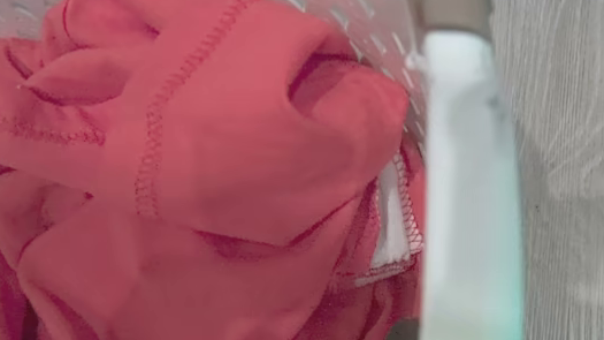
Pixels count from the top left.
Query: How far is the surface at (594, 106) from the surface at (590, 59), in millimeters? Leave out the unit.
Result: 32
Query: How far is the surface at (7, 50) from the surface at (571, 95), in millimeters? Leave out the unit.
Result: 297
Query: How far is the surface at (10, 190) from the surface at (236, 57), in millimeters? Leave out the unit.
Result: 85
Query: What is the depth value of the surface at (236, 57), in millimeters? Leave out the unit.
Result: 135
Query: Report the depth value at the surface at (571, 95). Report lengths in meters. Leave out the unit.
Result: 0.346
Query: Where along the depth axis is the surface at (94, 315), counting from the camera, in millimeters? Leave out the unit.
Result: 162
